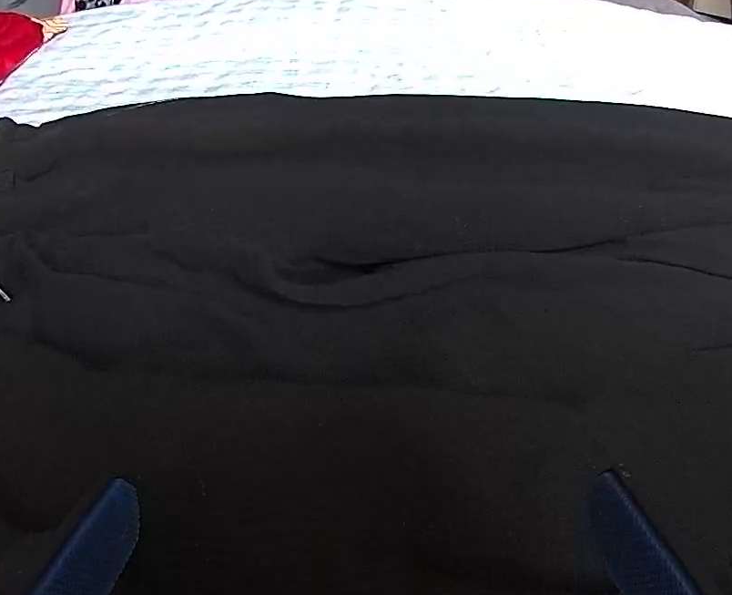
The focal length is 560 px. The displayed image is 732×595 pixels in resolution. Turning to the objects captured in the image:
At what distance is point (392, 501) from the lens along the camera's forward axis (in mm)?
154

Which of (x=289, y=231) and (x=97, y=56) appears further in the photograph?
(x=97, y=56)

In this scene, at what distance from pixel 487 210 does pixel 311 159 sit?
105mm

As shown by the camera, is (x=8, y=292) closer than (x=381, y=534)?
No

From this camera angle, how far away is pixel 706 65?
20.18 inches

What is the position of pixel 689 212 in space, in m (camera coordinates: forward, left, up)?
(0.268, -0.177, 0.047)

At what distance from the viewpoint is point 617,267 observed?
23.3cm

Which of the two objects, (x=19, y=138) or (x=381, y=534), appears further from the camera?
(x=19, y=138)

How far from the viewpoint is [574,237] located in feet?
0.82

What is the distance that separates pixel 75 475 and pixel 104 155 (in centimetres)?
21.7

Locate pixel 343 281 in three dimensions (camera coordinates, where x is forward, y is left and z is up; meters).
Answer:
(0.227, 0.009, 0.007)

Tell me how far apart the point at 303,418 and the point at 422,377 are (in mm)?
44

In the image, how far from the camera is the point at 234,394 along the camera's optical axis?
180mm

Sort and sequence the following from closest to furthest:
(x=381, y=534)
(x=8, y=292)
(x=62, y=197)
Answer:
1. (x=381, y=534)
2. (x=8, y=292)
3. (x=62, y=197)

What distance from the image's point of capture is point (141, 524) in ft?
0.47

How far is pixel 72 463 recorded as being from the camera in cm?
15.6

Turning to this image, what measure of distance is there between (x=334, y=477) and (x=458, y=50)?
482mm

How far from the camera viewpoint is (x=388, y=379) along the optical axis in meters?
0.19

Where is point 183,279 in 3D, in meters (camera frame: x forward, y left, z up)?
(0.226, 0.077, 0.008)

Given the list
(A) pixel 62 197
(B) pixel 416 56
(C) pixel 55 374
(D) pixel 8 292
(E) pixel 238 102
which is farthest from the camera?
(B) pixel 416 56

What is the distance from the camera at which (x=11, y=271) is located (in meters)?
0.23

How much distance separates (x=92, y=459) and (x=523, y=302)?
169 mm

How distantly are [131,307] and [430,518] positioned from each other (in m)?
0.14
